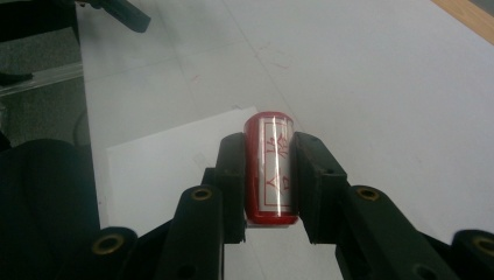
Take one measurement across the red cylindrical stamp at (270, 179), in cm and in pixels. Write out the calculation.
Real size: about 4.0 cm
Edges: (270, 112), (271, 224)
Apparent size = sqrt((271 - 270)^2 + (224 - 112)^2) = 112 px
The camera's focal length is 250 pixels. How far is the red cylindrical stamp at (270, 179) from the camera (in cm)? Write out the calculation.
Depth = focal length * real size / apparent size = 250 * 4.0 / 112 = 8.9 cm
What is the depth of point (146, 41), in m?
0.317
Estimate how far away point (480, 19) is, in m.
0.364
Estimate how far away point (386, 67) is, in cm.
30.6
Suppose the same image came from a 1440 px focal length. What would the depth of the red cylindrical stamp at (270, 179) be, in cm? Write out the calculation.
Depth = focal length * real size / apparent size = 1440 * 4.0 / 112 = 51.4 cm
